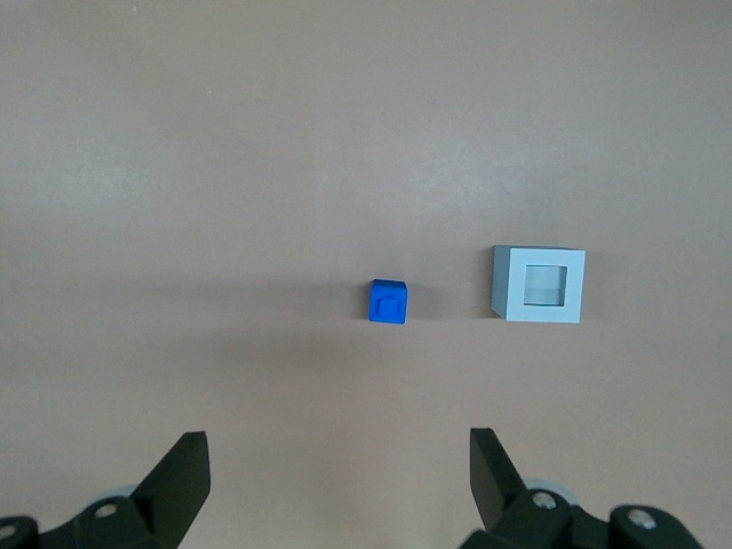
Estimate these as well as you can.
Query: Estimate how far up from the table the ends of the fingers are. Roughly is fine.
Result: The tips are 47cm up.
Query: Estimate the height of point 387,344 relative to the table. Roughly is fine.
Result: It's 0cm up.
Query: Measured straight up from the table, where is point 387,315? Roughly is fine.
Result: Its height is 8cm.
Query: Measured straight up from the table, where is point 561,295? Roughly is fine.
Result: It's 8cm up.
